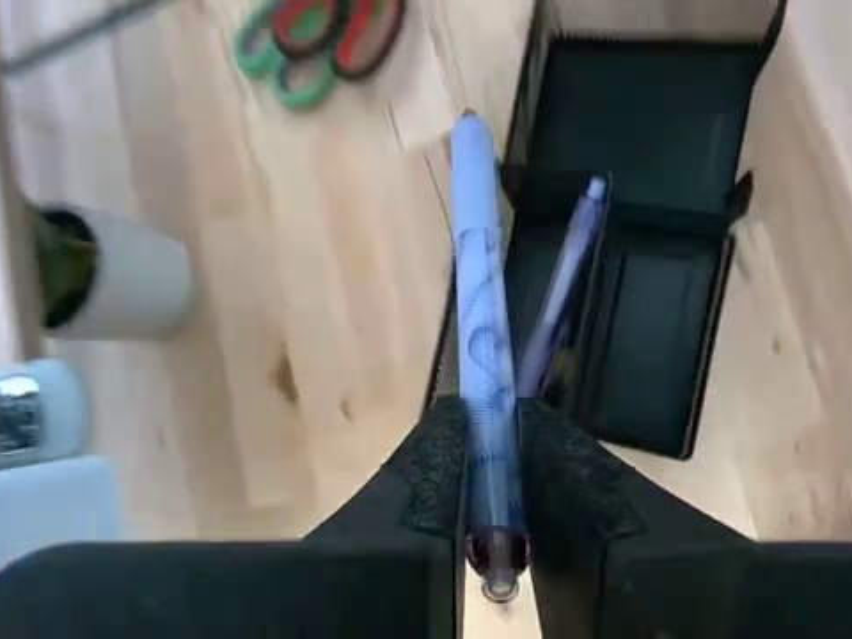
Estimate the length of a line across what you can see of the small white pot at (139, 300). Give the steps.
Actual size ~ 7.1 cm
Edges: (116, 339), (137, 220)
Size in pixels = sqrt((137 - 116)**2 + (339 - 220)**2) = 121 px
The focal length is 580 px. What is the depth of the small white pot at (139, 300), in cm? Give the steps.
Depth = focal length * actual size / size in pixels = 580 * 7.1 / 121 = 34.0 cm
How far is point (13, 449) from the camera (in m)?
0.184
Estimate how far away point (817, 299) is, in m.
0.270
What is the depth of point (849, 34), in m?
0.273
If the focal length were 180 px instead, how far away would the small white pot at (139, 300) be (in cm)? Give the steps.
Depth = focal length * actual size / size in pixels = 180 * 7.1 / 121 = 10.6 cm
